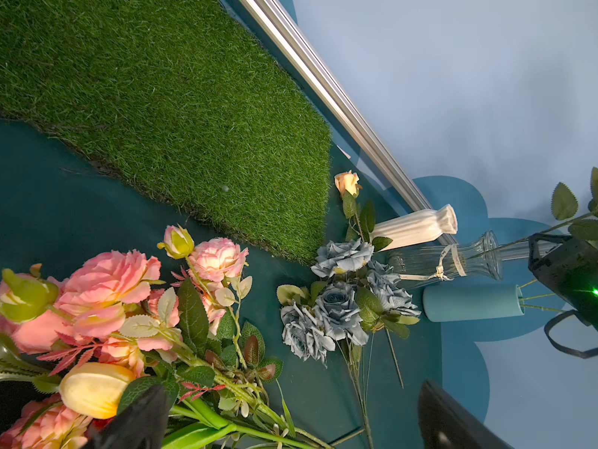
Query: For someone standing in front of the camera and facing it, is the large leaf at (194,317) to their left or right?
Result: Right.
Query: The arm must reach the yellow tulip at (92,387), starting from the large leaf at (194,317); which direction across the image is that, left or right?
Result: Left.
Query: If the camera were focused on the yellow tulip at (92,387), would switching to the pink carnation at (216,257) mean focusing farther away?
Result: Yes.
Query: To nest the yellow tulip at (92,387) onto the pink carnation at (216,257), which horizontal direction must the yellow tulip at (92,387) move as the camera sees it: left or right?
Result: Right.
Query: If the only one of the yellow tulip at (92,387) and the pink carnation at (216,257) left unmoved is the one nearest the lens, is the pink carnation at (216,257) left unmoved?
Result: No.
Query: If the photo were flipped upside down, which of the yellow tulip at (92,387) or the pink carnation at (216,257) would end up nearer the bottom edge?
Result: The pink carnation.
